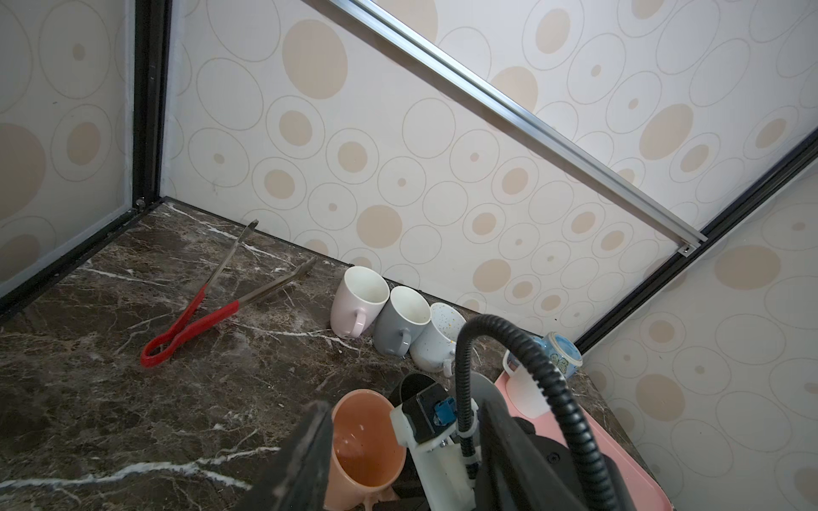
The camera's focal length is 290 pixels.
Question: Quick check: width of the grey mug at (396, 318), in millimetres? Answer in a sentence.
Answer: To grasp the grey mug at (396, 318), the gripper must open about 72 millimetres.

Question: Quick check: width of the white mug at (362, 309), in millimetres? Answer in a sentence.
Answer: To grasp the white mug at (362, 309), the gripper must open about 73 millimetres.

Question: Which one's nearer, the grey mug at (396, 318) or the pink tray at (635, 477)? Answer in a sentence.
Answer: Measured from the camera, the closer of the grey mug at (396, 318) and the pink tray at (635, 477) is the grey mug.

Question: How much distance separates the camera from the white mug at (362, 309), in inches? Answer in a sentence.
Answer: Relative to the camera, the white mug at (362, 309) sits at a depth of 17.2 inches.

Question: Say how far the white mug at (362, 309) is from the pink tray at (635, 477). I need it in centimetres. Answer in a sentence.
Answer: The distance of the white mug at (362, 309) from the pink tray at (635, 477) is about 66.7 centimetres.

